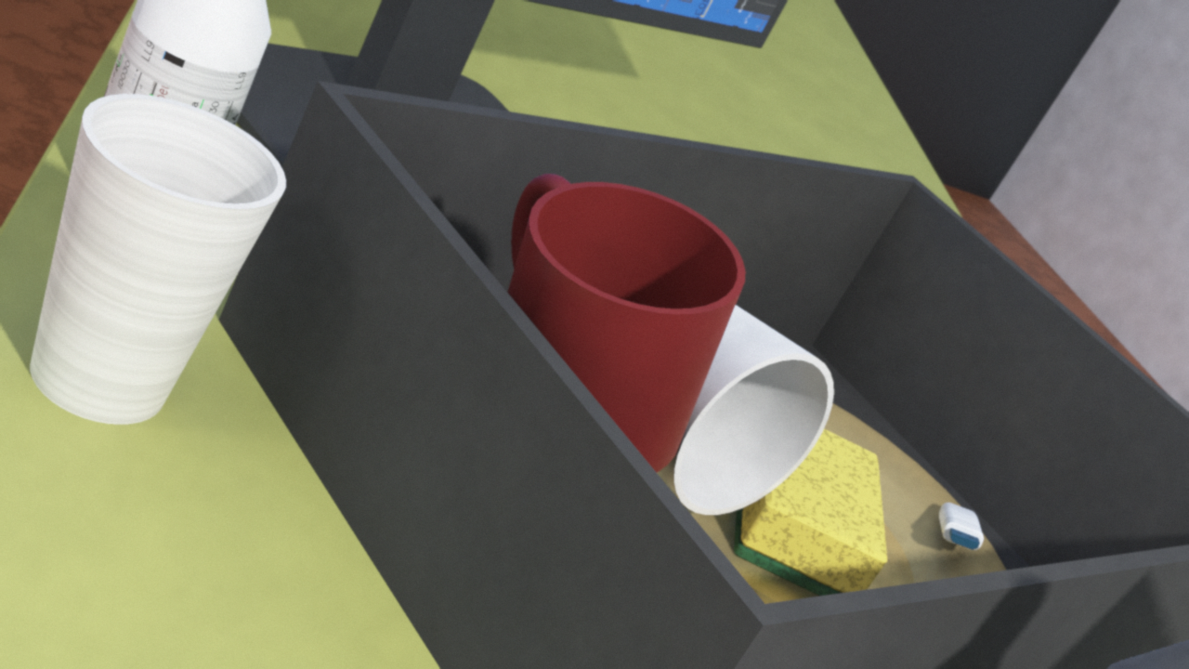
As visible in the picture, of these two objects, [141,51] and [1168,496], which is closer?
[141,51]

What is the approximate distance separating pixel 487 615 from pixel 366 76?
0.441 metres

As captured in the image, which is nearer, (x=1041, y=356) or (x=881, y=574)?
(x=881, y=574)

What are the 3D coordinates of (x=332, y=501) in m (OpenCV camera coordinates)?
(-0.102, 0.065, 0.609)

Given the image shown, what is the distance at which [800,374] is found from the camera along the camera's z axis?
682 millimetres

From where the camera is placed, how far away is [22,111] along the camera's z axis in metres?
2.298

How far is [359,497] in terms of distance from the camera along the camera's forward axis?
0.597m

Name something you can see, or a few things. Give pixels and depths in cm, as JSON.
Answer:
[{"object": "mug", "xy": [636, 266], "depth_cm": 61.7}, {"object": "cup", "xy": [146, 251], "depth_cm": 54.0}]

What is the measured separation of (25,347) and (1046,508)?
1.680 feet

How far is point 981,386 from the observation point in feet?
2.797

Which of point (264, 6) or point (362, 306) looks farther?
point (264, 6)

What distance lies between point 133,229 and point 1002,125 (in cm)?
384.0

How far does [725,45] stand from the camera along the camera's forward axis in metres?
1.419

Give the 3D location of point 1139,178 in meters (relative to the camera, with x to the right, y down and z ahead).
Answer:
(1.324, -0.378, 3.820)

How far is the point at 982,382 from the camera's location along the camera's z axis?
0.852m

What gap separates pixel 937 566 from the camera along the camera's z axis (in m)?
0.763

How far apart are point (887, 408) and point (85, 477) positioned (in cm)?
48.7

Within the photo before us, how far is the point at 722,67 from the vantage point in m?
1.356
